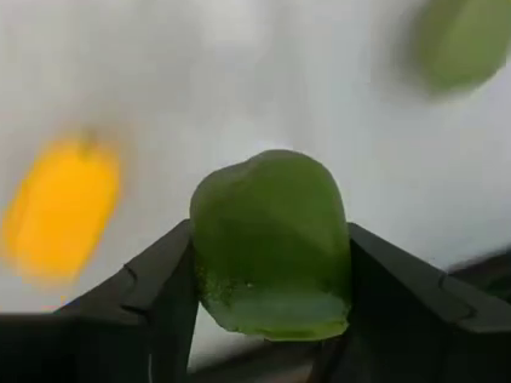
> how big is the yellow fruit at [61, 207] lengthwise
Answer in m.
About 0.064 m.
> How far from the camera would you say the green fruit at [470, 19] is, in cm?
Maybe 19.0 cm.
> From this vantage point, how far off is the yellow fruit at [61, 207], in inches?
The yellow fruit at [61, 207] sits about 6.6 in away.
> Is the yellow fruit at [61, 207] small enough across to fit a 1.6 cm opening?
No
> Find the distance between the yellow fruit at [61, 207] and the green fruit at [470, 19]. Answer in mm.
Looks like 211 mm.
